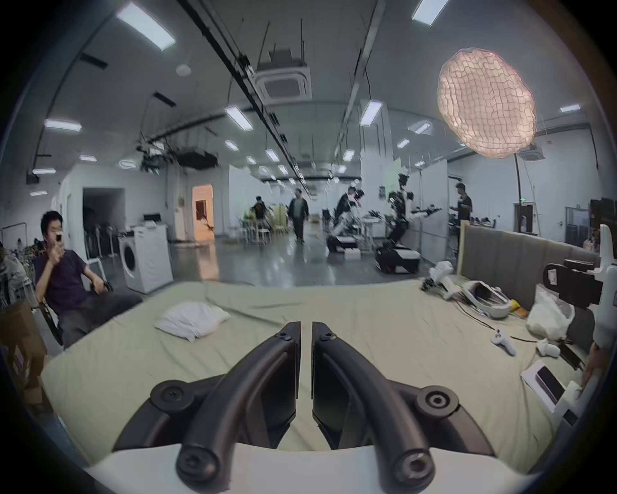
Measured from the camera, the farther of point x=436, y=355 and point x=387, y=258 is point x=387, y=258.
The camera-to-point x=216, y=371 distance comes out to 37.9 cm.
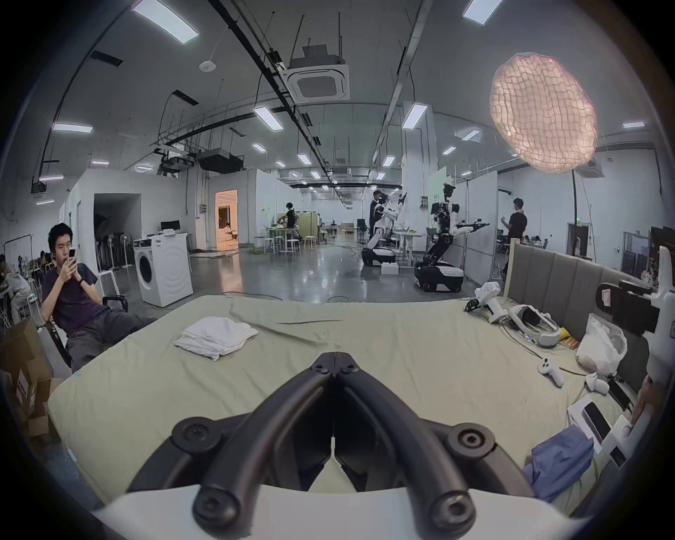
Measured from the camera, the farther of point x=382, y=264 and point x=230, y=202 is point x=230, y=202.
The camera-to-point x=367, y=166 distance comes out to 687.9 cm.
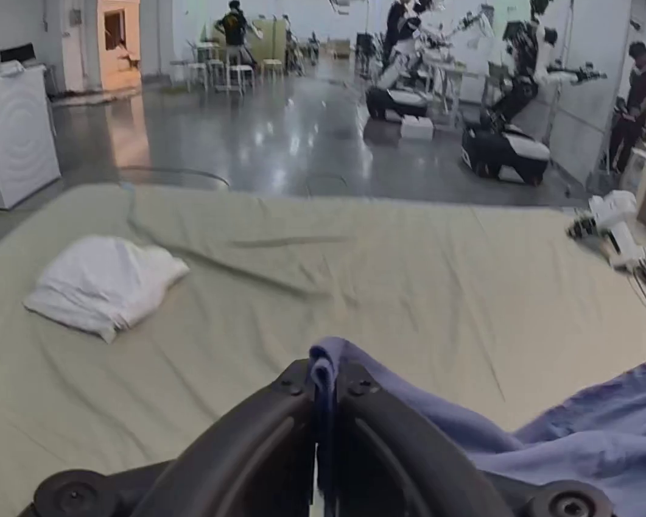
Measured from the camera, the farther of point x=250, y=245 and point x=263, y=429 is point x=250, y=245.
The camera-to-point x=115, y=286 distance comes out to 52.6 cm.
